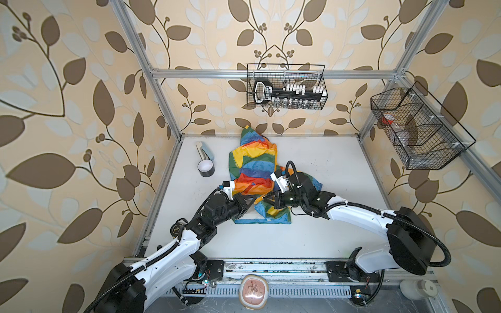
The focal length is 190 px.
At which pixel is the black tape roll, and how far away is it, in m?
(206, 167), 1.077 m
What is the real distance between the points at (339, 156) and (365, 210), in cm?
65.3
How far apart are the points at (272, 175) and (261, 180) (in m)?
0.221
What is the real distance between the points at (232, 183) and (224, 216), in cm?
15.6
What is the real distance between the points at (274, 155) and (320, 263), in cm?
55.3
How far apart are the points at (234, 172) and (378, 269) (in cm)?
70.5
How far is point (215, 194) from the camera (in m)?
0.638
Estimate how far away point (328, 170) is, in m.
1.065
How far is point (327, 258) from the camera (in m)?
0.791
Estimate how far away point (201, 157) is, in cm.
108.5
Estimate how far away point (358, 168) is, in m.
1.070
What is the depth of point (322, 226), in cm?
88.7
